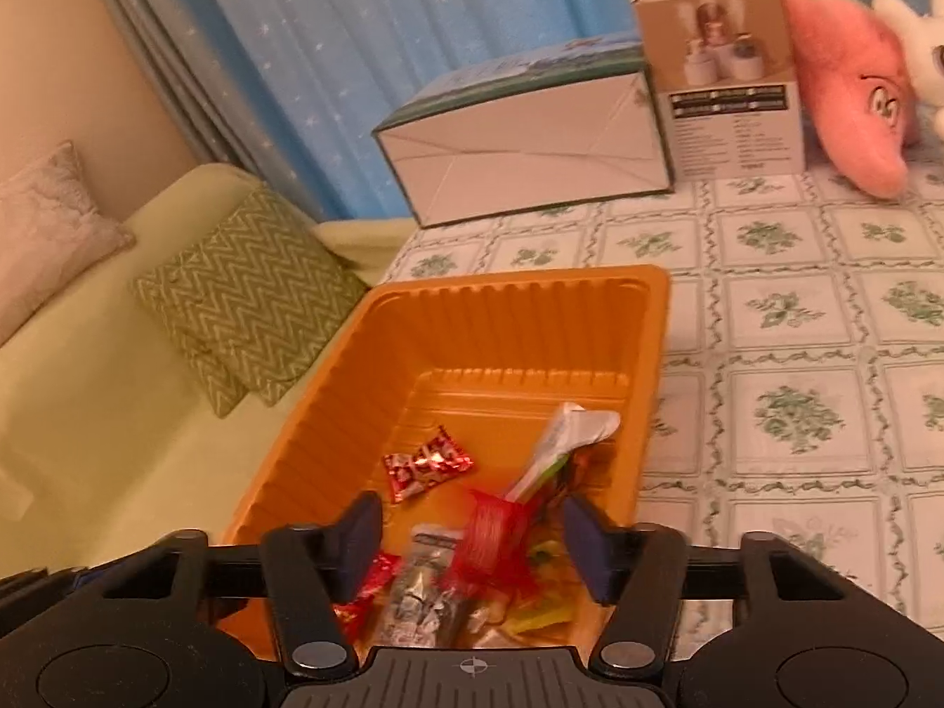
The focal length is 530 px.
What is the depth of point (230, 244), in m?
1.024
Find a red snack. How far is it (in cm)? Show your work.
Location: (440, 457)
Opposite edges: (389, 479), (458, 446)
Apparent size = √((458 - 389)² + (479 - 446)²) = 76 px
Real size ≈ 4.8 cm
Distance = focal length · real size / apparent size = 530 · 4.8 / 76 = 33.5 cm
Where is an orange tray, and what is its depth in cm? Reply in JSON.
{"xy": [480, 356], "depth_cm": 36.8}
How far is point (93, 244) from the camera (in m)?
0.911
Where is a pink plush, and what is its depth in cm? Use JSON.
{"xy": [858, 99], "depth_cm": 31.8}
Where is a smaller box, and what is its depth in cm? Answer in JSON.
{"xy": [718, 32], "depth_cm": 33.1}
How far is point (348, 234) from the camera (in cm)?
112.6
